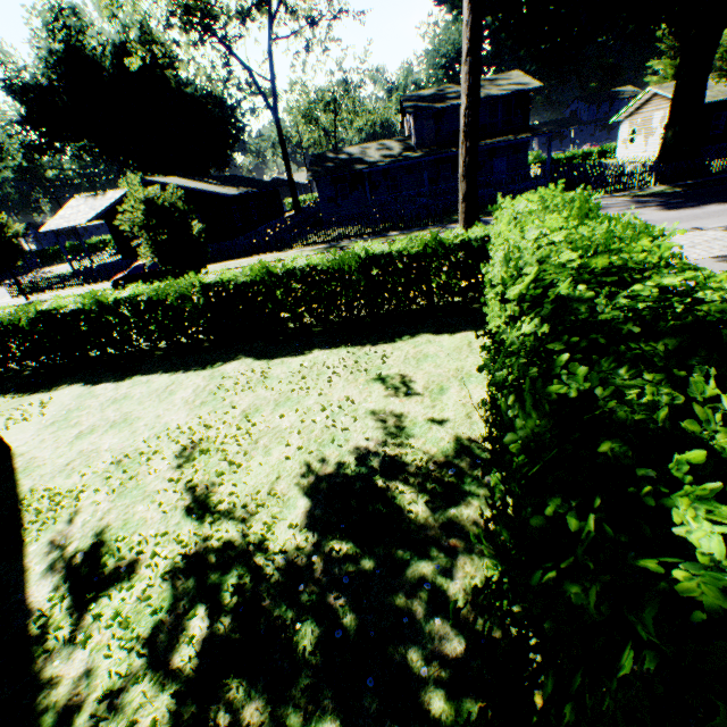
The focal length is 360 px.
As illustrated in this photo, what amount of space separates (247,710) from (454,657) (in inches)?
78.2

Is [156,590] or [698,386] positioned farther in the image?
[156,590]

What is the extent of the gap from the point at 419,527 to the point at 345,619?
1.38m

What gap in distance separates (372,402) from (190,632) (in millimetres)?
4571

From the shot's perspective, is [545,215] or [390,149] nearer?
[545,215]

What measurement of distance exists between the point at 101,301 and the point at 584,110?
102m

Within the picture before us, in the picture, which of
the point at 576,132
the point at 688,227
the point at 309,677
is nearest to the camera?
the point at 309,677

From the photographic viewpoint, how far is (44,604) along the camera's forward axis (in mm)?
4668

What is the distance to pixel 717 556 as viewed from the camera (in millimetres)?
1263

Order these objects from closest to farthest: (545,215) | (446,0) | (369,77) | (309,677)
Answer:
1. (309,677)
2. (545,215)
3. (446,0)
4. (369,77)

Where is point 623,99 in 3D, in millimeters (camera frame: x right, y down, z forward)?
(54537, -55491, 76375)

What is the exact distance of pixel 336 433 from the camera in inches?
267

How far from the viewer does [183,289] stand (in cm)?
1118

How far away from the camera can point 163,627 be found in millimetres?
4156

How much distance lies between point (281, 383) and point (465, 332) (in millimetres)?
4959

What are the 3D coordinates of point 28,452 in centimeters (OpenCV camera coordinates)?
(-741, 198, 805)

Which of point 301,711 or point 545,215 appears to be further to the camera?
point 545,215

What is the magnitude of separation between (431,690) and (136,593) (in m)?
3.71

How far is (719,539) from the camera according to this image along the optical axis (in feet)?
4.29

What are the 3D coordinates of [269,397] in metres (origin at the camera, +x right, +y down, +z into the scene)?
(-2.17, 0.77, 8.41)

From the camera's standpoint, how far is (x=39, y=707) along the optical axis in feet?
12.0

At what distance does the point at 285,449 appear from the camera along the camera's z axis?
21.7 feet

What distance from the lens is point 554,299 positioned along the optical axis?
370 centimetres
